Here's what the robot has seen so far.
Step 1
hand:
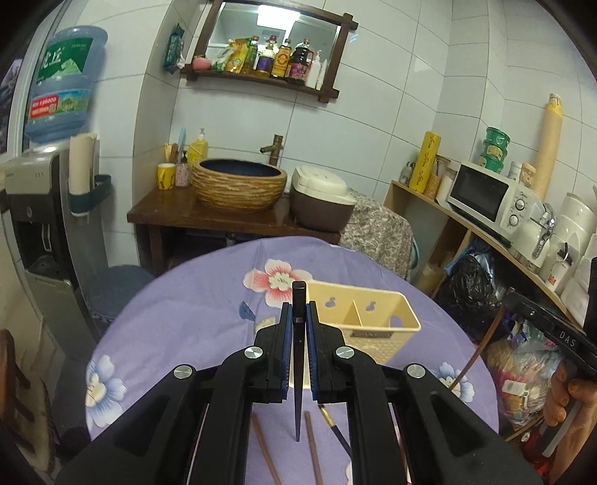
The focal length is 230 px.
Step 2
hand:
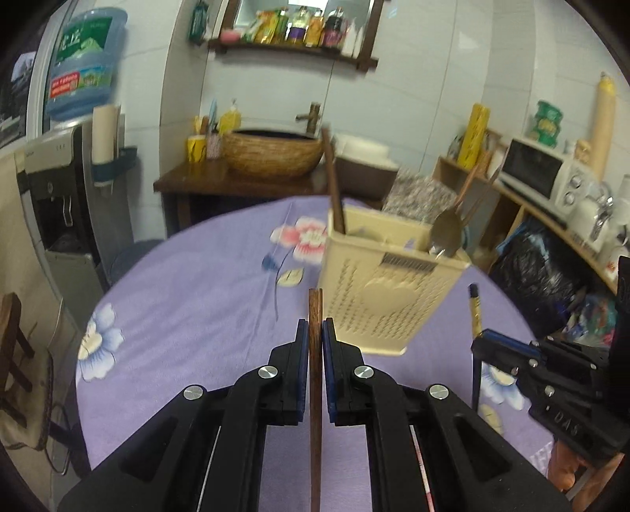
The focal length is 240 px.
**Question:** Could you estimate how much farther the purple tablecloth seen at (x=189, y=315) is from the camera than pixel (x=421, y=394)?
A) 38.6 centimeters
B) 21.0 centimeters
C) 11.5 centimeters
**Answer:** B) 21.0 centimeters

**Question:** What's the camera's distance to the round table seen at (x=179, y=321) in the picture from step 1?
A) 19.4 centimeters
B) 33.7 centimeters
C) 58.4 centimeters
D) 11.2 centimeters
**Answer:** B) 33.7 centimeters

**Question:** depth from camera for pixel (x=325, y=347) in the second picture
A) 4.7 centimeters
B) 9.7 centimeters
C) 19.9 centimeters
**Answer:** B) 9.7 centimeters

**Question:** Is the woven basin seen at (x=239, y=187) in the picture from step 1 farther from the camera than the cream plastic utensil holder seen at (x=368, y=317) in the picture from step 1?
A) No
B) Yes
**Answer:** B) Yes

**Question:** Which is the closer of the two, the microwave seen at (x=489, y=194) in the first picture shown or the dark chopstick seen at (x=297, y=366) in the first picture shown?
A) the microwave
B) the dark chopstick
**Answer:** B) the dark chopstick

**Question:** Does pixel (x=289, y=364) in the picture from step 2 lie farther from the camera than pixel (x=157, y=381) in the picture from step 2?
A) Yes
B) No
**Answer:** B) No

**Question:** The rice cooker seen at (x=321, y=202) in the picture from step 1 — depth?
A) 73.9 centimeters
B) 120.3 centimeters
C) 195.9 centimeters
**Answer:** A) 73.9 centimeters

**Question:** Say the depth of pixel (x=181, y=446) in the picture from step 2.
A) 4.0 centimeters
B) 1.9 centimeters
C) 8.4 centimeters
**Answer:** A) 4.0 centimeters

